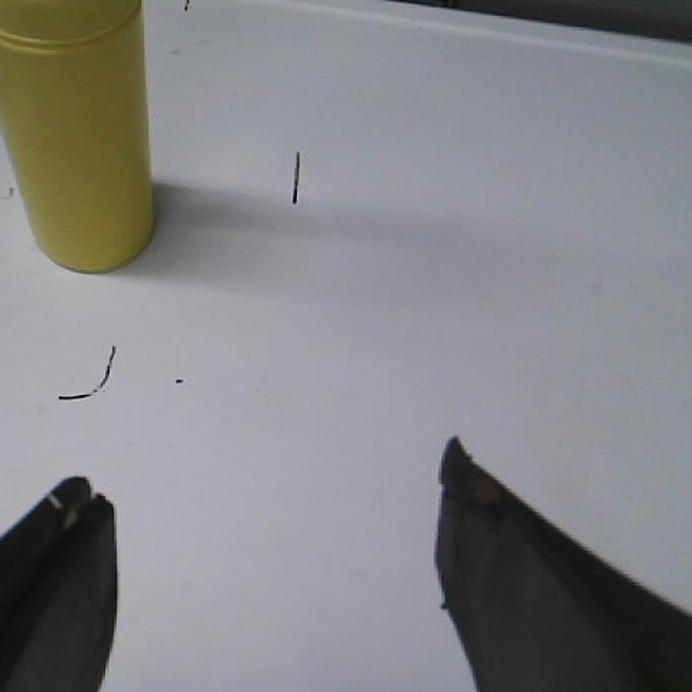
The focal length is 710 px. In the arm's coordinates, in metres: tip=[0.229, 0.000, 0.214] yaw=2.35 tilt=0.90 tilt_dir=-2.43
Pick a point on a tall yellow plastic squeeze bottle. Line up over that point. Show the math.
Tall yellow plastic squeeze bottle: at (62, 61)
Going straight down, the gripper lands at: (237, 660)
Offset right in the image ≈ -0.066 m
Offset up in the image ≈ 0.176 m
Image right, in the arm's axes = (cos(yaw), sin(yaw)) = (cos(2.35), sin(2.35)) = (-0.703, 0.711)
Image up, in the arm's axes = (-sin(yaw), cos(yaw)) = (-0.711, -0.703)
Move = offset right × image right + offset up × image up = -0.066 × (-0.703, 0.711) + 0.176 × (-0.711, -0.703) = (-0.079, -0.171) m
Target = tip + move = (0.229, 0.000) + (-0.079, -0.171) = (0.150, -0.171) m
Length of the move = √((-0.079)² + (-0.171)²) = 0.188 m
Lined up before the move (within 0.02 m)? 0.188 ≥ 0.02, so no
